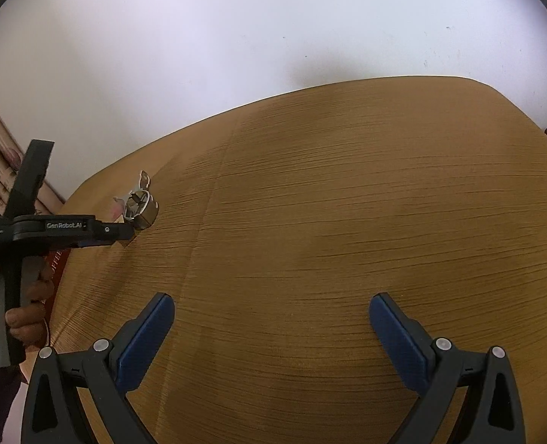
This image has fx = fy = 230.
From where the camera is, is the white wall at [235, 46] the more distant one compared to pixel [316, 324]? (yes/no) yes
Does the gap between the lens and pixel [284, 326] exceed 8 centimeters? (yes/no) yes
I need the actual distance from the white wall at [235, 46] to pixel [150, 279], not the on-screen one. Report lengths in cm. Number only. 40.3
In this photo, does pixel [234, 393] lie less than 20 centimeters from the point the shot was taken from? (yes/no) yes
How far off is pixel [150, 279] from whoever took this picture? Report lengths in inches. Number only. 8.1
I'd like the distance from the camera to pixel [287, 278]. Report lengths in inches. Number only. 6.2
